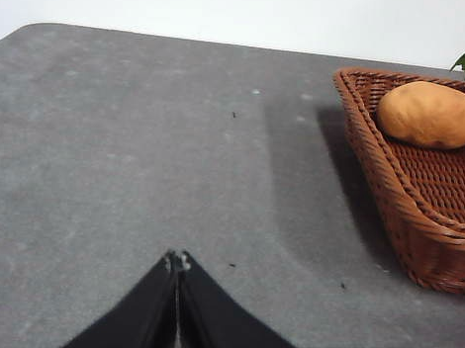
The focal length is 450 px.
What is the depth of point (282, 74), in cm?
63.2
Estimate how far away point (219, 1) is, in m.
0.704
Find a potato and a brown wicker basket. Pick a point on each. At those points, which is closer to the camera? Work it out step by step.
Potato: at (425, 115), depth ≈ 41.9 cm
Brown wicker basket: at (432, 234), depth ≈ 25.7 cm
Comparison: 25.7 < 41.9
Answer: brown wicker basket
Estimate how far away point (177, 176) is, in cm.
38.8
